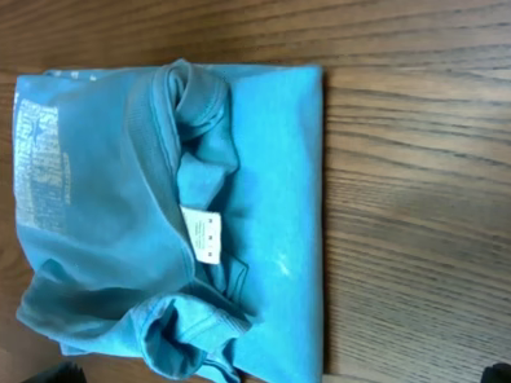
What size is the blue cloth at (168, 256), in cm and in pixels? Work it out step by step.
Physical span ≈ 16.7 cm
Opposite edges: (167, 66), (169, 377)
Apparent span = √((169 - 167)² + (377 - 66)²) = 311 px
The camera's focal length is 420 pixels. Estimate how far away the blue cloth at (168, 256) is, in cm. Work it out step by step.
Distance from the camera = focal length · physical span / apparent span = 420 · 16.7 / 311 = 22.6 cm
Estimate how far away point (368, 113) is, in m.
0.211
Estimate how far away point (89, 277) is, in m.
0.296
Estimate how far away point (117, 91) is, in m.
0.245
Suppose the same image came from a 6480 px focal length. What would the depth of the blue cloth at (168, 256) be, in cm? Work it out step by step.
Distance from the camera = focal length · physical span / apparent span = 6480 · 16.7 / 311 = 348.0 cm
